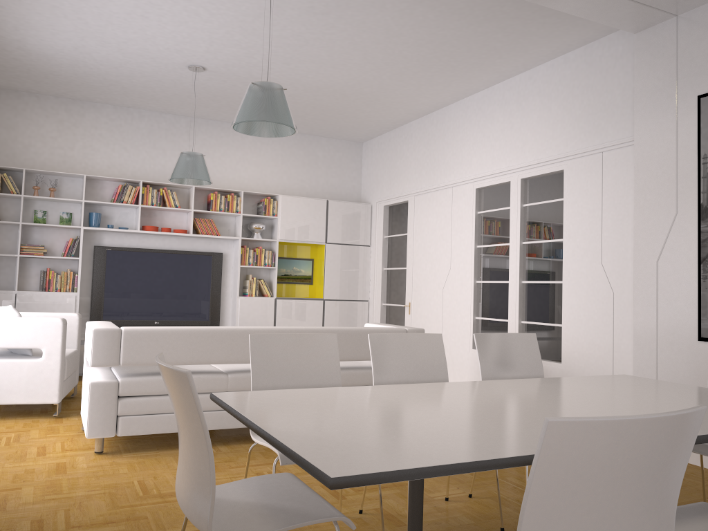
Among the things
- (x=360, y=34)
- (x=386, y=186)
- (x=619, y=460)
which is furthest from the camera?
(x=386, y=186)

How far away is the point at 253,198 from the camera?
8.85 m

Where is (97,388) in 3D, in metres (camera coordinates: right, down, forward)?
(-1.70, 0.90, 4.07)

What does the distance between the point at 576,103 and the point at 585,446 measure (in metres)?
5.16

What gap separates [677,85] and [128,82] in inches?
226

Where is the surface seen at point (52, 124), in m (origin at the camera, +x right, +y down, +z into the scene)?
(-3.84, -1.63, 7.82)

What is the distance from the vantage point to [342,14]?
5236 mm

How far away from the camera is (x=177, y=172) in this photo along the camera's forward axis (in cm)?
637

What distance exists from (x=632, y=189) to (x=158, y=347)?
13.1ft

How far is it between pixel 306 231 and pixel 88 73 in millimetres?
3484

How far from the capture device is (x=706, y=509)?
2015mm

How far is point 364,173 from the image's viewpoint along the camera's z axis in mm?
9685

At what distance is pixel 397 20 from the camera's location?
17.4ft

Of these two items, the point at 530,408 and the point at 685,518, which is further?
the point at 530,408

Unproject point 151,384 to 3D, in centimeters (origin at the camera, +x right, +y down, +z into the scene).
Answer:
(-140, 91, 422)

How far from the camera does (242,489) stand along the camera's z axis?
2.09 m

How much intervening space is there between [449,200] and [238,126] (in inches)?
149

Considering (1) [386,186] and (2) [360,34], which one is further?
(1) [386,186]

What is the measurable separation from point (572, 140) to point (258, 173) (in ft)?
15.5

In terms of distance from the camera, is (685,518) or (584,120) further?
(584,120)

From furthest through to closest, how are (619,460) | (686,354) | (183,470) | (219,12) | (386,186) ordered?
(386,186) > (219,12) > (686,354) > (183,470) > (619,460)

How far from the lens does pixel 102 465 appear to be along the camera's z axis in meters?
3.87

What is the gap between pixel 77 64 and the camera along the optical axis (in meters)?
6.65
